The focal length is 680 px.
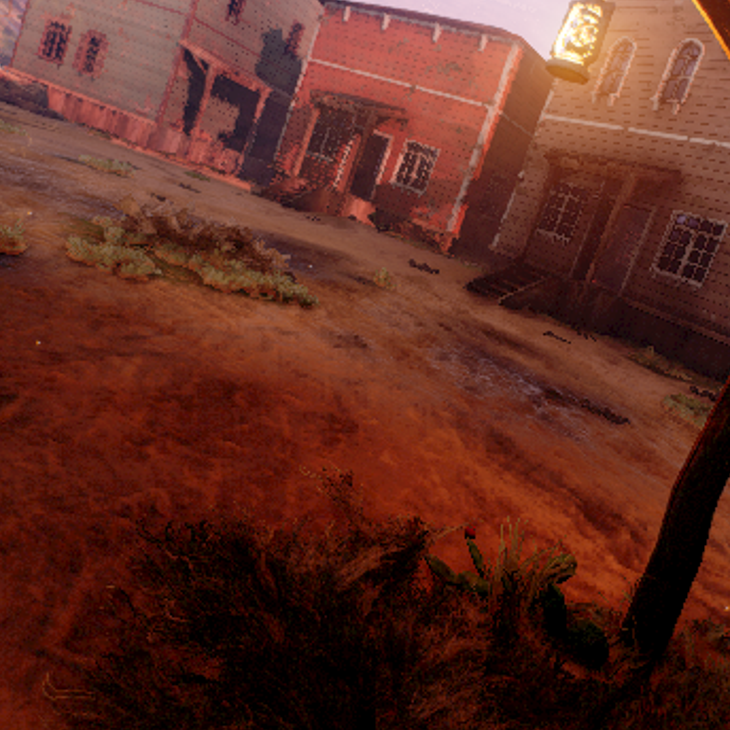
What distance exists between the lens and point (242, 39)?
26.8m

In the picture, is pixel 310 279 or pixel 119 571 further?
pixel 310 279

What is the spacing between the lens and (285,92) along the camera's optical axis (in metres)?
29.4

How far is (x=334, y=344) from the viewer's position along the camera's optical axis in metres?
6.39

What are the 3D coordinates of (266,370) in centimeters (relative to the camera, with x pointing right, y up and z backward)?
(-68, -2, -505)

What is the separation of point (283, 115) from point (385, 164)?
36.5 ft

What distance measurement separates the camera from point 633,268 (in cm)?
1556

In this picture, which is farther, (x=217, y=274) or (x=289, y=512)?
(x=217, y=274)

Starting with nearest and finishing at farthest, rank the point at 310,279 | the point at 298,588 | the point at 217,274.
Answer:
the point at 298,588, the point at 217,274, the point at 310,279

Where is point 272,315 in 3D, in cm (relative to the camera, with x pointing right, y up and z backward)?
(-86, 51, -671)

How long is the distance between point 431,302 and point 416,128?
483 inches

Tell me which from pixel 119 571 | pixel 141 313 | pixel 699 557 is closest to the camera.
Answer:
pixel 119 571

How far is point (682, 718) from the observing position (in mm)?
2411

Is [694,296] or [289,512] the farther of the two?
[694,296]

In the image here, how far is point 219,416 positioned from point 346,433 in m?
0.80

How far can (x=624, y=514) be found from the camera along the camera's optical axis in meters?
4.57

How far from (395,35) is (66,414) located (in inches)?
850

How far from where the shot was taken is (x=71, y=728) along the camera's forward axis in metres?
1.66

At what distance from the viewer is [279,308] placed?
706cm

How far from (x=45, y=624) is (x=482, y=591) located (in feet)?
4.92

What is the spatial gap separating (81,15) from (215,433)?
93.4ft

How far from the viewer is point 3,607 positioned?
7.10ft

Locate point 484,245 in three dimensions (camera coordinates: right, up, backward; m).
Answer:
(4.16, 4.14, -22.59)
